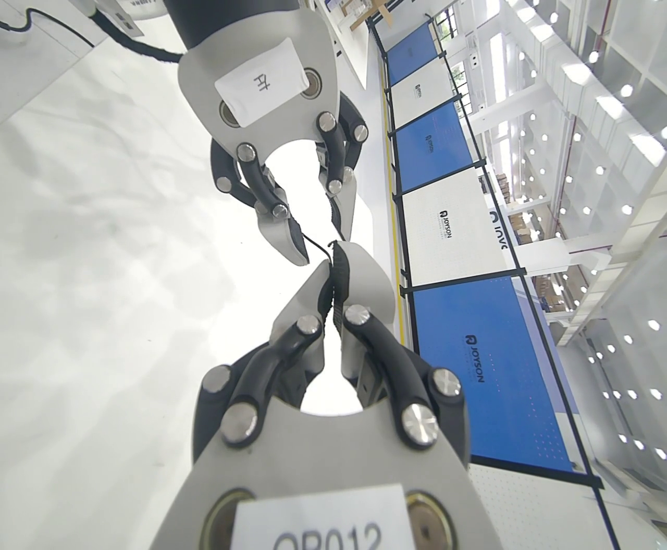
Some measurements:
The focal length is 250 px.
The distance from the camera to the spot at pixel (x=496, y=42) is 4.21 meters.
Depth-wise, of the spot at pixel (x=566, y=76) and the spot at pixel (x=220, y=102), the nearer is the spot at pixel (x=220, y=102).
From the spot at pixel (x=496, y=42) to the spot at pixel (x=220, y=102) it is 6.39 meters.
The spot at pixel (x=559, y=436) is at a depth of 1.60 meters.
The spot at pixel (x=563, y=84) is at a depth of 3.73 meters.
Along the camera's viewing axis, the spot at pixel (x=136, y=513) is 0.17 meters out.
